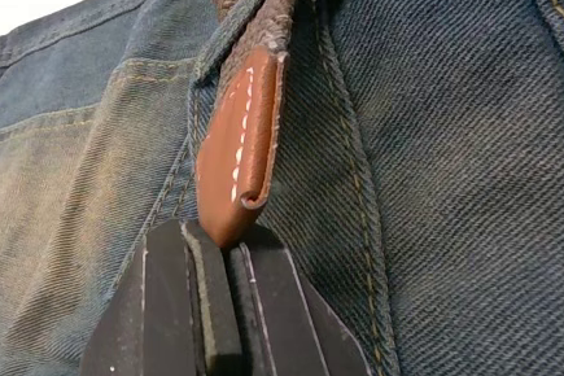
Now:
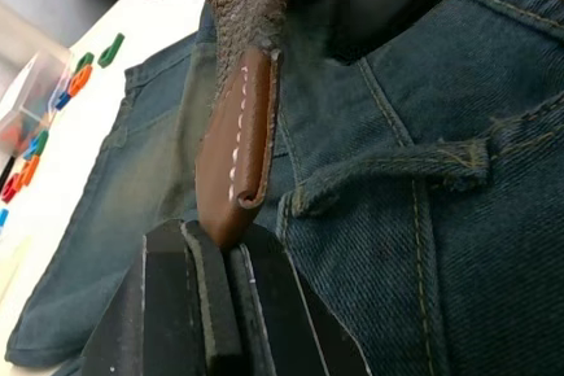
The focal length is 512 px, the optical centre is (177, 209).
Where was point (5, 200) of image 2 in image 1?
out of view
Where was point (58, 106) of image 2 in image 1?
out of view
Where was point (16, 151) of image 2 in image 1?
out of view
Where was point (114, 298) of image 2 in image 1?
on the gripper
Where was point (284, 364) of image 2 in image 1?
on the gripper
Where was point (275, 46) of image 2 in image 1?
on the gripper
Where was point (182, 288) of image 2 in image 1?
on the gripper
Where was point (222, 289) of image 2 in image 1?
on the gripper
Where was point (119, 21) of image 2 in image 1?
out of view
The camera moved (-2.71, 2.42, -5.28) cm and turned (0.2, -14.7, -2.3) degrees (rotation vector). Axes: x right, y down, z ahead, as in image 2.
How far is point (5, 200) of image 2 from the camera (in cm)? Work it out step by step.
Match in image 1: out of view, so can't triangulate
Depth by eye: about 64.6 cm
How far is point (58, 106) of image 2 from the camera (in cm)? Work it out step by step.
Match in image 1: out of view, so can't triangulate
Depth by eye: about 67.6 cm
